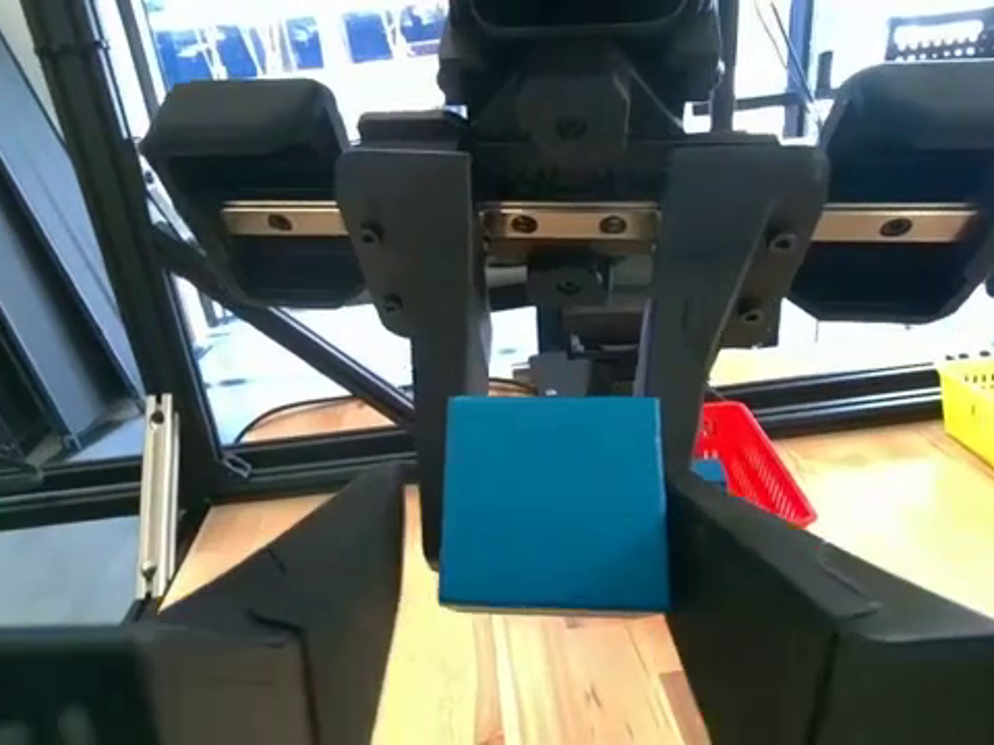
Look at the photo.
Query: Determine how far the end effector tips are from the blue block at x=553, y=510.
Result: 13 millimetres
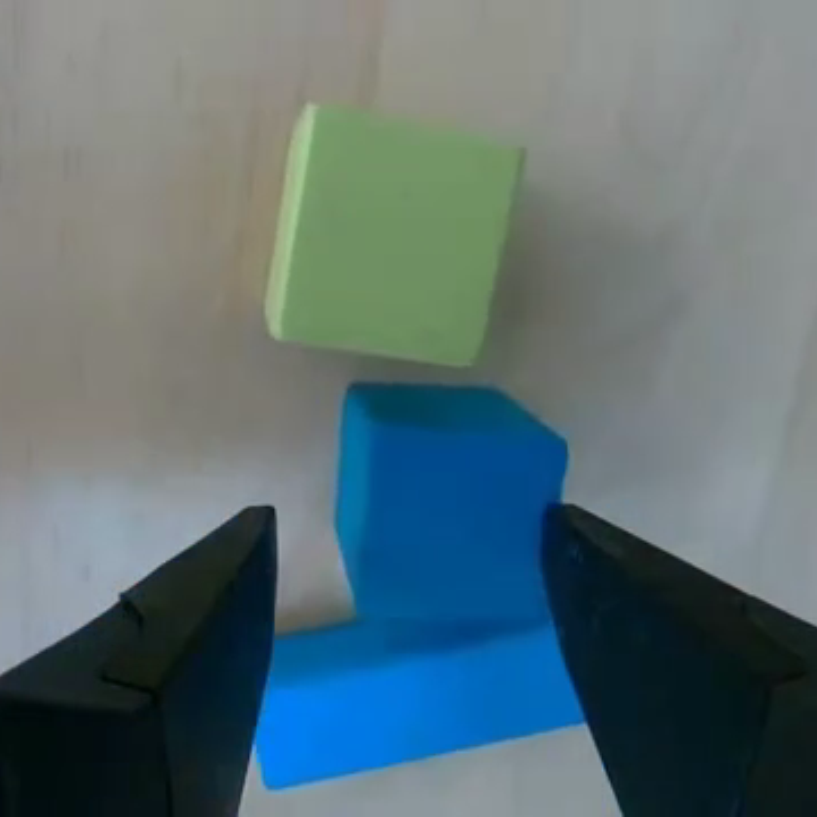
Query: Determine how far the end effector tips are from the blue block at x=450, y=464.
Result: 13 millimetres
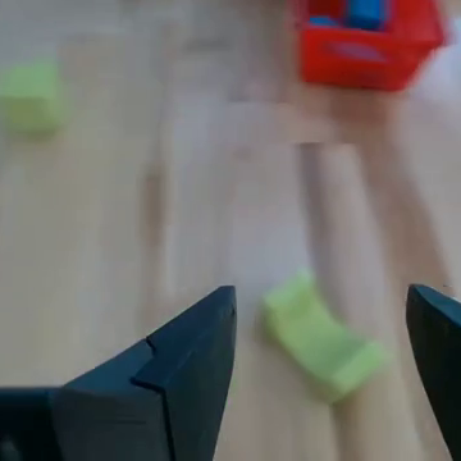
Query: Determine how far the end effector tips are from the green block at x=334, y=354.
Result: 113 millimetres
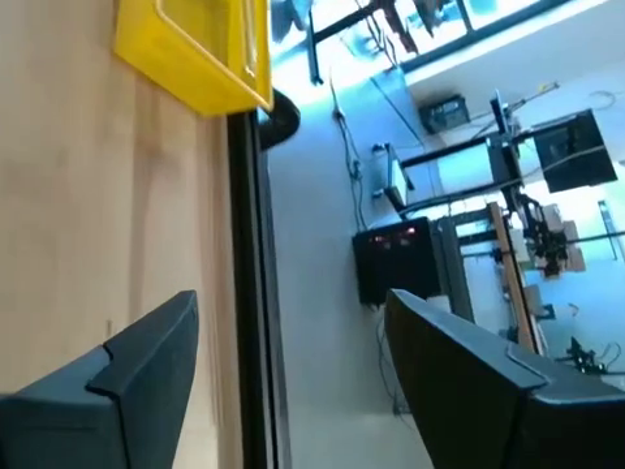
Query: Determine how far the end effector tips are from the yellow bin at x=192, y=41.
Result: 205 millimetres
